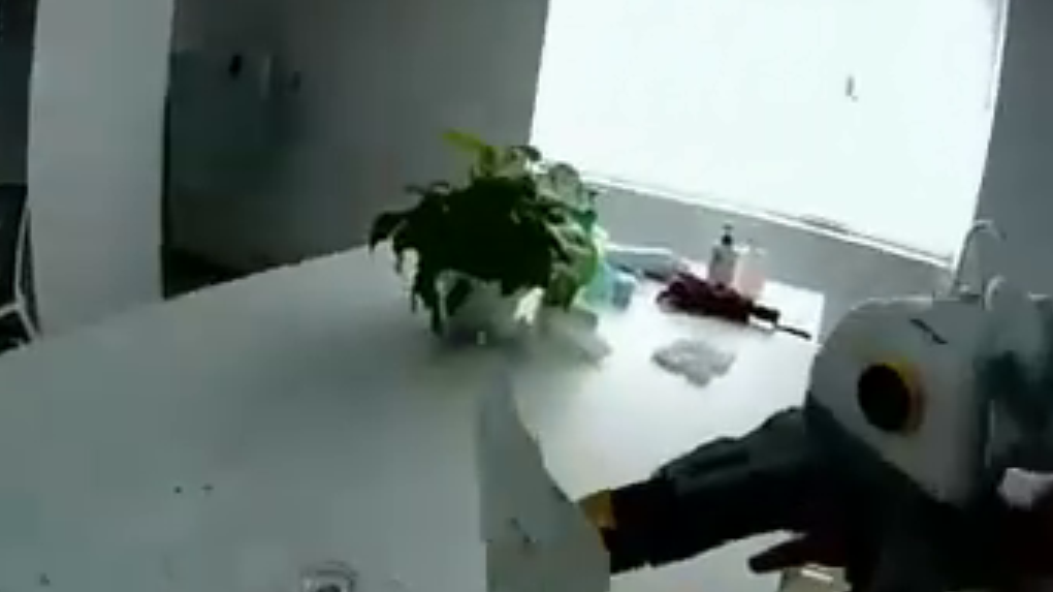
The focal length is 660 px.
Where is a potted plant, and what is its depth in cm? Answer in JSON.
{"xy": [506, 237], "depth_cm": 105.1}
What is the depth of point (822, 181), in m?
2.236
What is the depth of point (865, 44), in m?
2.022
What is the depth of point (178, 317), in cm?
106.8
